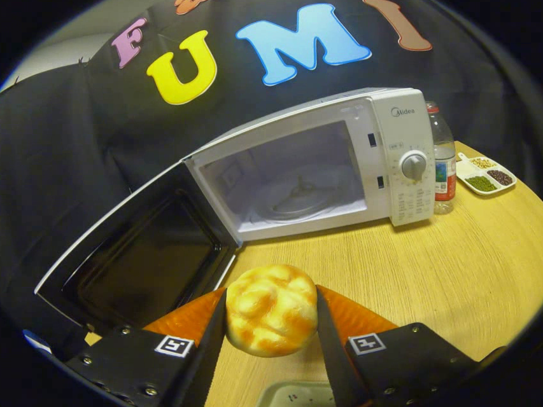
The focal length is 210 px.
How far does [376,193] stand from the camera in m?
0.274

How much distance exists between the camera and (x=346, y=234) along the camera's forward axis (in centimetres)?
33.6

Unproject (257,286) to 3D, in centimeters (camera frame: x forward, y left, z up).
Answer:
(12.0, 0.9, -5.9)

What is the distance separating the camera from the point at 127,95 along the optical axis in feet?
2.109

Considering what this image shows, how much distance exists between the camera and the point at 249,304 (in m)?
0.106

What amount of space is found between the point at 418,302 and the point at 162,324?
26.6 cm

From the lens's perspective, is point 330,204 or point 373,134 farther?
point 330,204

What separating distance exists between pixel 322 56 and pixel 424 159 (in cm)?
47.8

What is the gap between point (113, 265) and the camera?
191 millimetres

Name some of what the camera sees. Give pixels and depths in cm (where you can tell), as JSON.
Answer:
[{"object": "glass turntable", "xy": [298, 200]}, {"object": "round golden bread bun", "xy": [271, 309], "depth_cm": 10.6}, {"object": "wooden table", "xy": [431, 270], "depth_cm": 20.8}, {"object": "white microwave", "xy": [330, 162]}, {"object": "red label", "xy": [443, 162], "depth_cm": 23.9}, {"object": "round dial", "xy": [414, 165], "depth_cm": 22.8}]

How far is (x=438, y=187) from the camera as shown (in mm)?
268

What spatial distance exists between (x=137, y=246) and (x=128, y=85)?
35.68 inches

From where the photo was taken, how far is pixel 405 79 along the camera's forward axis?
0.403 metres

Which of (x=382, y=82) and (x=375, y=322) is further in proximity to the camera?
(x=382, y=82)

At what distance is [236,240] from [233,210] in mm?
69

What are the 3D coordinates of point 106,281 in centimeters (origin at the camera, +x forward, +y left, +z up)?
(17.3, 19.7, -10.5)

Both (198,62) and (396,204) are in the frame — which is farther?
(198,62)

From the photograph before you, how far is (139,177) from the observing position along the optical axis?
2.818 ft
